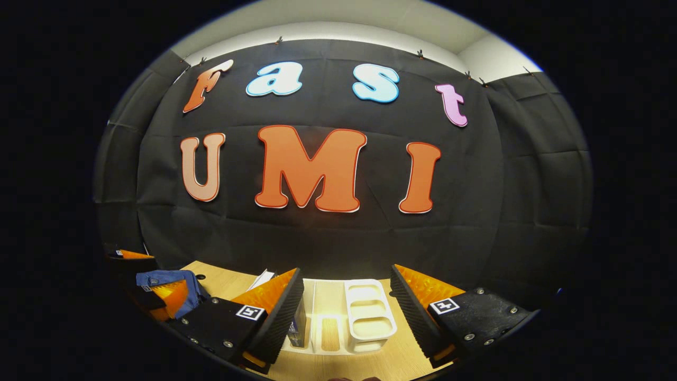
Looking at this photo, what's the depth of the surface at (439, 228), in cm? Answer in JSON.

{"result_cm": 61.7}

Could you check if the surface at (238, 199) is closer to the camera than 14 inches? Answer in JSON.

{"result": false}

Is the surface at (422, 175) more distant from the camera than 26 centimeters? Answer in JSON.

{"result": true}

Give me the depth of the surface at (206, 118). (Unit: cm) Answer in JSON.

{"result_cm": 45.8}

